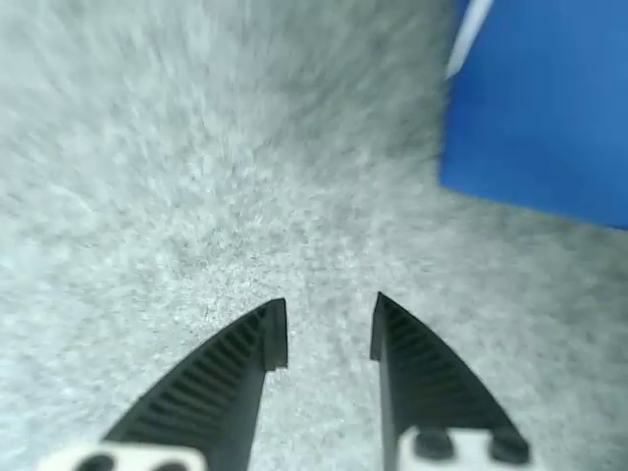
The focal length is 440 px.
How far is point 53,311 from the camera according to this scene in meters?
0.21

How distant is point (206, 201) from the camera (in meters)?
0.18

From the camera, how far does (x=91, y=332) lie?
21.0 cm

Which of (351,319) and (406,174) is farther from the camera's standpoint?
(351,319)

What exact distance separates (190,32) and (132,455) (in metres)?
0.14

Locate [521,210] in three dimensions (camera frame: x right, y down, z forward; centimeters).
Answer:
(8.5, -1.1, 18.0)

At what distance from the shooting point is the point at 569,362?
202 millimetres

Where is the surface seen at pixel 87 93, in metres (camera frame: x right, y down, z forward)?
(-0.087, -0.055, 0.172)

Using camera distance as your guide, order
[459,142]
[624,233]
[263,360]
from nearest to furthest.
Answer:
1. [263,360]
2. [459,142]
3. [624,233]

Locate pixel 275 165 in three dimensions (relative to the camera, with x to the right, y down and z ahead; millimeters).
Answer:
(-15, -29, 178)

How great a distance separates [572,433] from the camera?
215mm

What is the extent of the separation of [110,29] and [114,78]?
0.056 ft

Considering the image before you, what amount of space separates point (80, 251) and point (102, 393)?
77 mm

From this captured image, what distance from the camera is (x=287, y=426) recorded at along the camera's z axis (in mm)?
223

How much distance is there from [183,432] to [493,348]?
0.527 ft

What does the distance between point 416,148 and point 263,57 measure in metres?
0.07

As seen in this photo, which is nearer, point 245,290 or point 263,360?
point 263,360

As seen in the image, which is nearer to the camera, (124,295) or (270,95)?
(270,95)

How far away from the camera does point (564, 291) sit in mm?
191

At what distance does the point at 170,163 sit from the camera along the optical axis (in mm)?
180

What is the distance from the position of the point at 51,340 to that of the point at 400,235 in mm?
172

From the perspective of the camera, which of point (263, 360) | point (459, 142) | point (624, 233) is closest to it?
point (263, 360)

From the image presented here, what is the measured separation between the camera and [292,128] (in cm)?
17.2
